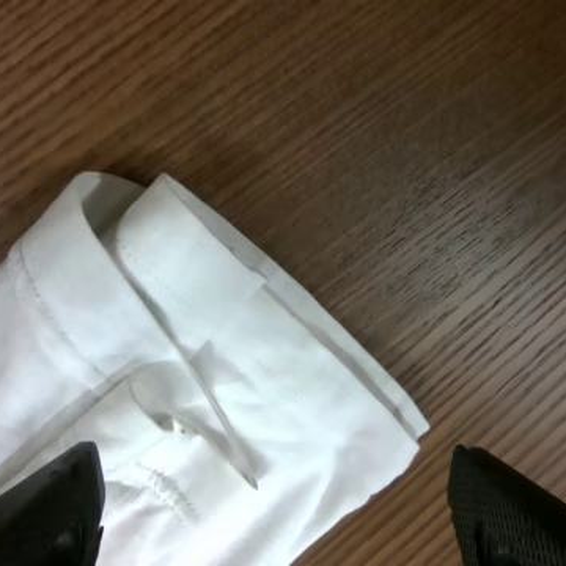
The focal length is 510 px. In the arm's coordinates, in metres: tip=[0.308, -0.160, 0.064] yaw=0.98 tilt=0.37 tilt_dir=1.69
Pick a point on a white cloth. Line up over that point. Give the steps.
White cloth: at (140, 343)
Going straight down, the gripper lands at: (224, 348)
Error right in the image ≈ -0.026 m
Error up in the image ≈ 0.004 m
Image right, in the arm's axes = (cos(yaw), sin(yaw)) = (cos(0.98), sin(0.98)) = (0.557, 0.830)
Image up, in the arm's axes = (-sin(yaw), cos(yaw)) = (-0.830, 0.557)
Move = error right · image right + error up · image up = -0.026 · (0.557, 0.830) + 0.004 · (-0.830, 0.557) = (-0.018, -0.019) m
New position = tip + move = (0.308, -0.160) + (-0.018, -0.019) = (0.290, -0.179) m
Length of the move = √((-0.018)² + (-0.019)²) = 0.026 m
Lined up before moving (within 0.02 m)? 0.026 ≥ 0.02, so no
